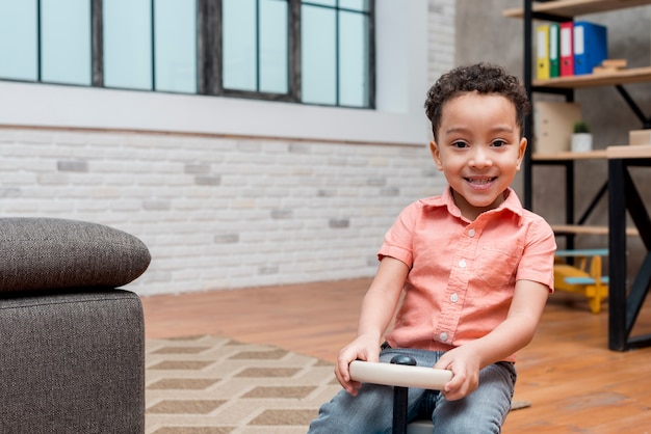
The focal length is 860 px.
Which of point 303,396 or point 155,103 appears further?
point 155,103

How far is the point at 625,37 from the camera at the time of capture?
13.9 ft

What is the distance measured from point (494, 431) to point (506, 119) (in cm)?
42

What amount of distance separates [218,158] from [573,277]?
1.70m

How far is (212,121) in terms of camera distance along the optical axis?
4.01 meters

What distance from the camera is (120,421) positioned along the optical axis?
1279 millimetres

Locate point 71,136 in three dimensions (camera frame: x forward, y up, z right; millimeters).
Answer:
(3623, 339, -1070)

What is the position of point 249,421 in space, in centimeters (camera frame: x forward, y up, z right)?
(181, -43, -16)

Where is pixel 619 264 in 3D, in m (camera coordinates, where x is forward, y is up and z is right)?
(2.53, -0.14, 0.86)

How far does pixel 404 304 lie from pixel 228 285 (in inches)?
116

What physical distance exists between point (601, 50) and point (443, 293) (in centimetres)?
296

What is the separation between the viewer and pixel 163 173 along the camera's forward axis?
3900mm

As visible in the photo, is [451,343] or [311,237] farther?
[311,237]

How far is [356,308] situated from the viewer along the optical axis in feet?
11.5

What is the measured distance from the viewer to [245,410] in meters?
1.90

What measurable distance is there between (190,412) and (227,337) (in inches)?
38.2

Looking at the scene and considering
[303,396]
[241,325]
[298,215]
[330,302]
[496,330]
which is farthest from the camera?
[298,215]

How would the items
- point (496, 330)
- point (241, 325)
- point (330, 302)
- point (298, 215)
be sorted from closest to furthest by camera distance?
point (496, 330) < point (241, 325) < point (330, 302) < point (298, 215)

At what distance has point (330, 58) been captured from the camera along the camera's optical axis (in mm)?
4656

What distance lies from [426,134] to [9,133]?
234 cm

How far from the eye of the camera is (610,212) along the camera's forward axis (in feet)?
8.27

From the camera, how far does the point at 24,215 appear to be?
3.48 metres

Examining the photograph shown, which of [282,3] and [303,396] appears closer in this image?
[303,396]
